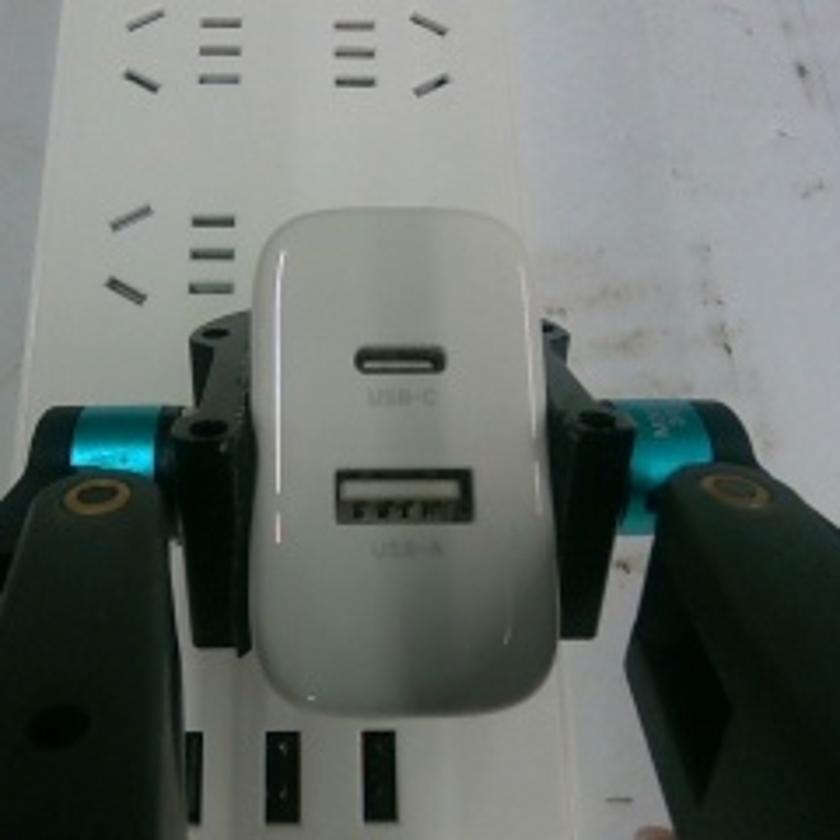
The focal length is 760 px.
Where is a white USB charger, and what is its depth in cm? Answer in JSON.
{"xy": [400, 460], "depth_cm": 8.8}
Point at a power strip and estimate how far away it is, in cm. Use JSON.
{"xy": [285, 145], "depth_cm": 13.6}
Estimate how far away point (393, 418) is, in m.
0.089
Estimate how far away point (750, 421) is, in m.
0.155
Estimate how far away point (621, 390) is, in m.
0.156
